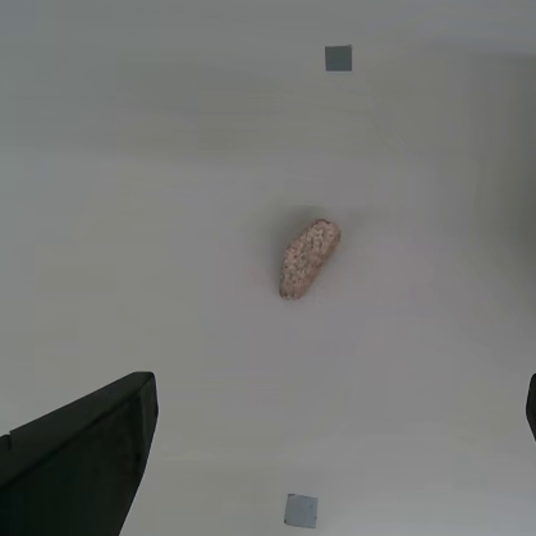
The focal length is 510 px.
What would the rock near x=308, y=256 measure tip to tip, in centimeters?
That's around 6.6 centimeters.

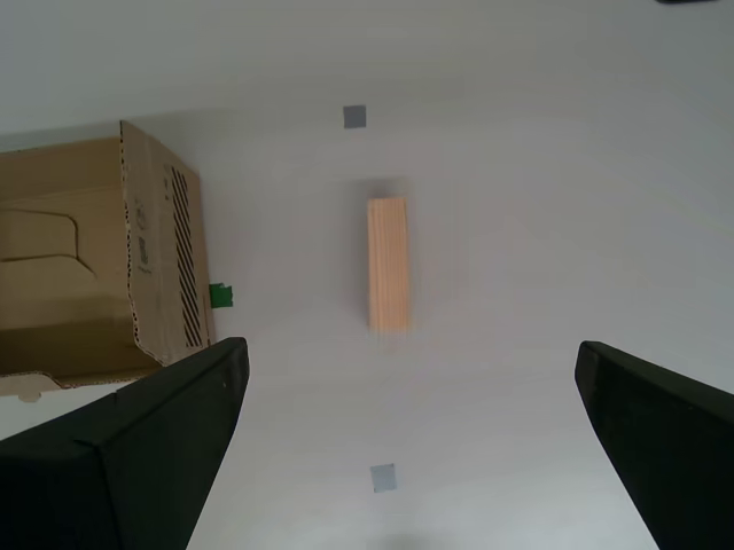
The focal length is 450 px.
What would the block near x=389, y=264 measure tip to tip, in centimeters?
That's around 12.5 centimeters.

